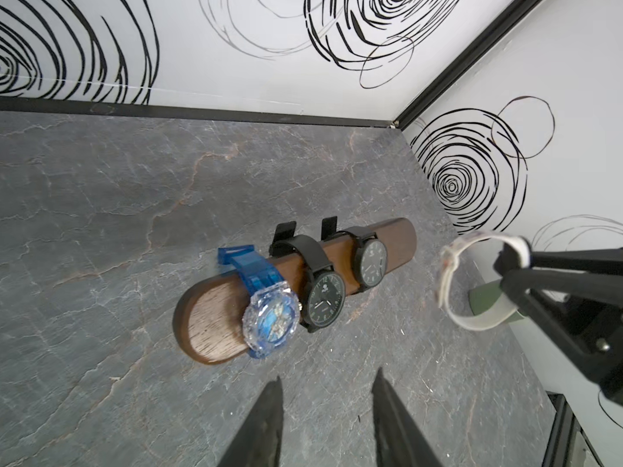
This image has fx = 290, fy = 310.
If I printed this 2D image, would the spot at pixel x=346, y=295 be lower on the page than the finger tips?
no

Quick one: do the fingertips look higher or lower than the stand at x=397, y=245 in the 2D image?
lower

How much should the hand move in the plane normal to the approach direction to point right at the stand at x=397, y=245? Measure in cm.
right: 7.1 centimeters; down: 5.9 centimeters

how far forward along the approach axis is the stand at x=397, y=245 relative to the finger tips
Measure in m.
~0.190 meters

